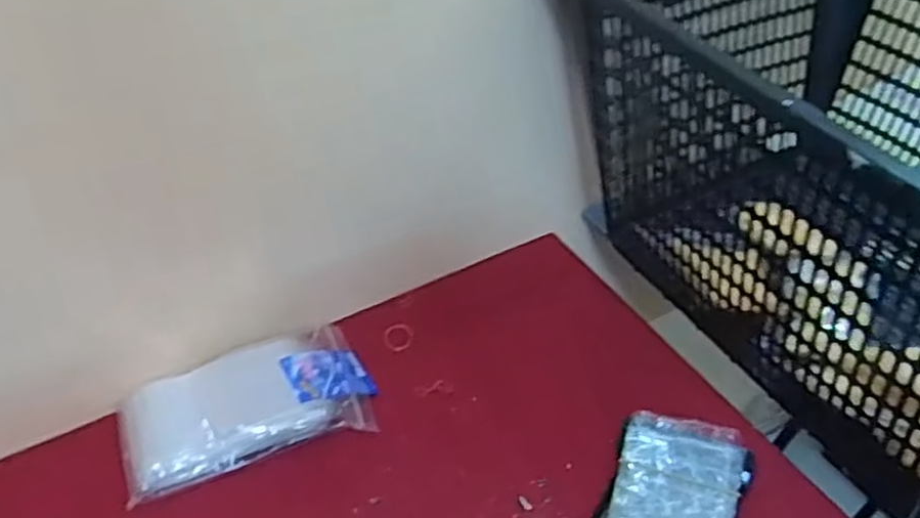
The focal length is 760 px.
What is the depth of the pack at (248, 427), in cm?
69.8
